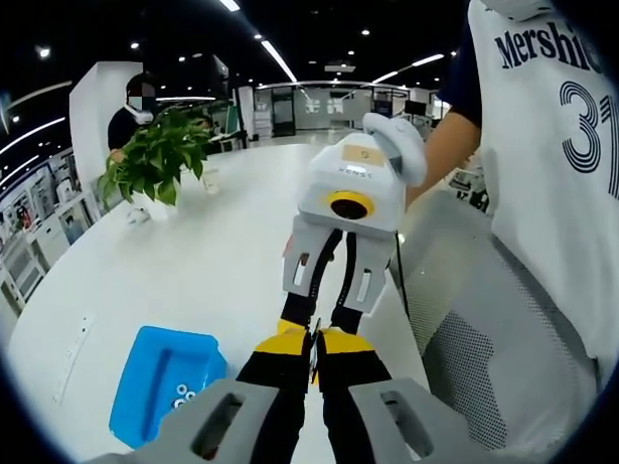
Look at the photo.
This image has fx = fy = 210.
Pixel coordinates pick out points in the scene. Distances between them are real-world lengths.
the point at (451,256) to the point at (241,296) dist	32.9 centimeters.
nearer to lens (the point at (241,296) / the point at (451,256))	The point at (451,256).
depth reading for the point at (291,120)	561.1 centimeters.
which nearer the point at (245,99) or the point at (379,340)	The point at (379,340).
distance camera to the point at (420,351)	23.5 centimeters.
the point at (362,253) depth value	16.0 centimeters.
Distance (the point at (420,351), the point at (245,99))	682.8 centimeters.
